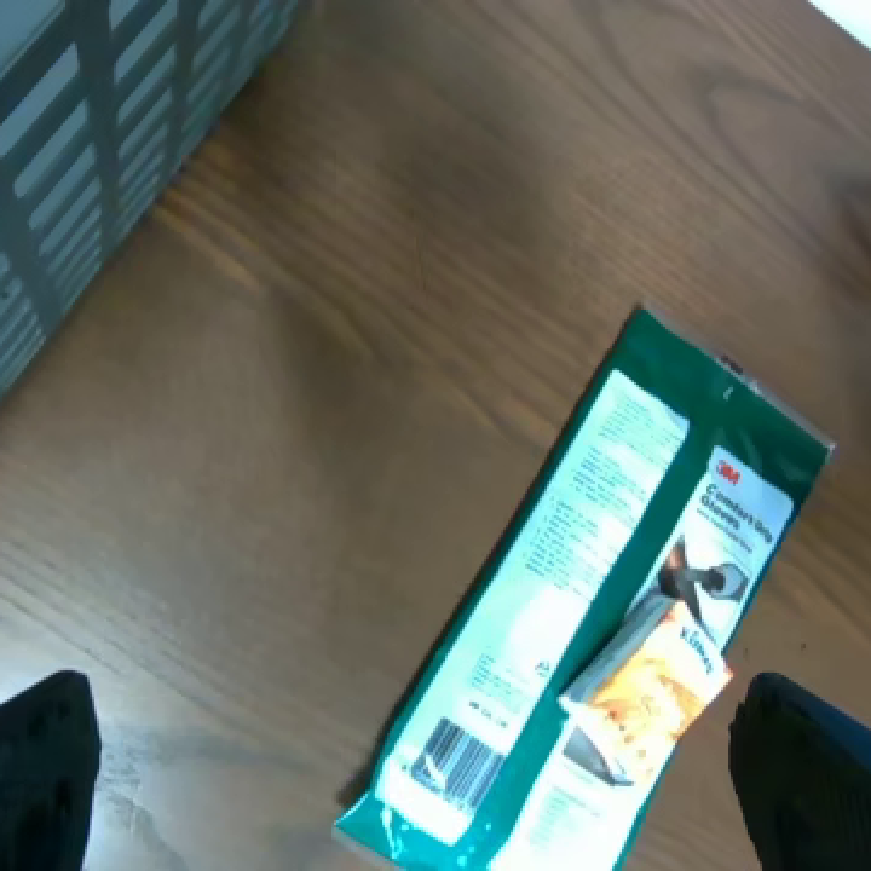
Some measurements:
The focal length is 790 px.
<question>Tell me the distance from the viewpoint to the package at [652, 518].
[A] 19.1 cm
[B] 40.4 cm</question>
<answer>[B]</answer>
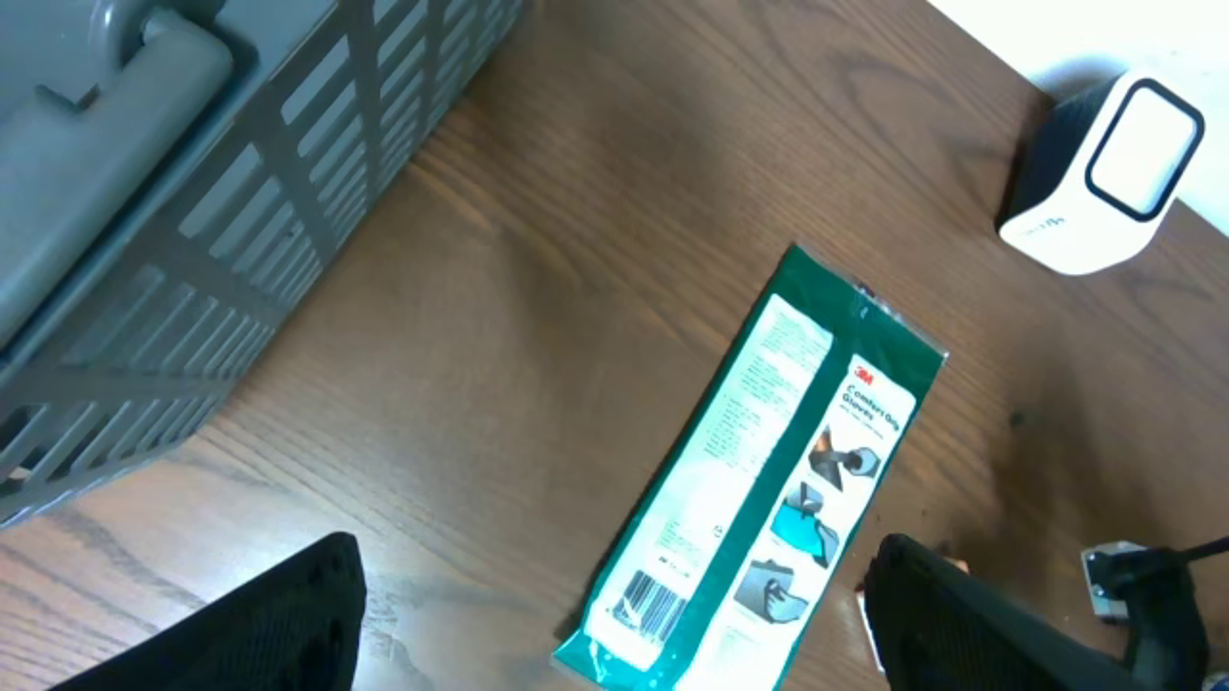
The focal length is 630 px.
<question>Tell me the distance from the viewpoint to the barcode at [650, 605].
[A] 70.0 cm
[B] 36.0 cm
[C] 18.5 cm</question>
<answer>[B]</answer>
